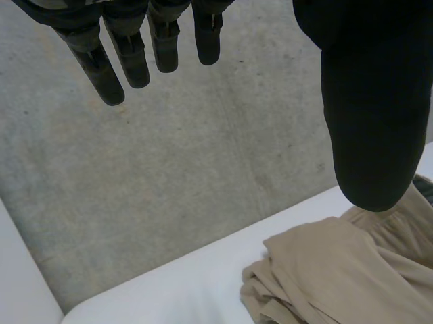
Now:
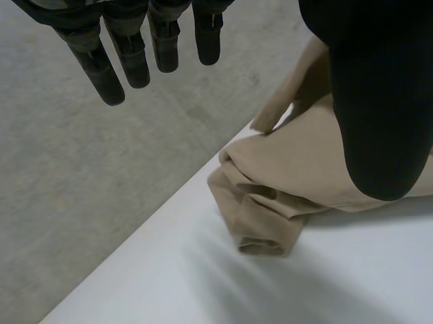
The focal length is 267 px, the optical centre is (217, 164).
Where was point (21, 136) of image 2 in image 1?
[133, 160]
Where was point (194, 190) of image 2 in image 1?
[239, 244]
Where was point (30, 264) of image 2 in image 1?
[102, 252]
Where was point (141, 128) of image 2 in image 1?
[216, 179]
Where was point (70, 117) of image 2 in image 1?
[169, 156]
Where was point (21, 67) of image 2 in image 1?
[152, 113]
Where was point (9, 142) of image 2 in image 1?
[124, 161]
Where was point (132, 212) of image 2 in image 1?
[185, 241]
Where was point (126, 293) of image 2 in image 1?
[167, 311]
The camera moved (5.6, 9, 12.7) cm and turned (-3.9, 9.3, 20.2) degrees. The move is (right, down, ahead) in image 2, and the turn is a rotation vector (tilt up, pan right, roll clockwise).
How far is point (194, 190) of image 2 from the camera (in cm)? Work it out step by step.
Match in image 1: (239, 244)
Lens distortion: small
With the camera's turn undone = (239, 244) rotated by (3.9, -9.3, -20.2) degrees = (219, 220)
Disparity in y = 220 − 190 = 30 px
Pixels from centre = 220 − 164 = 56 px
Depth = (focal length × move down − pixels from centre × move ahead) ÷ disparity = (267 × 9 − 56 × 12.7) ÷ 30 = (2403 − 711.2) ÷ 30 = 1691.8 ÷ 30 = 56.4 cm
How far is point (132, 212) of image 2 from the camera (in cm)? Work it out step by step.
Match in image 1: (185, 241)
Lens distortion: small
With the camera's turn undone = (185, 241) rotated by (3.9, -9.3, -20.2) degrees = (168, 238)
Disparity in x = 168 − 132 = 36 px
Pixels from centre = 168 − 217 = -49 px
Depth = (focal length × move right − pixels from centre × move ahead) ÷ disparity = (267 × 5.6 − (-49) × 12.7) ÷ 36 = (1495.2 − (-622.3)) ÷ 36 = 2117.5 ÷ 36 = 58.8 cm
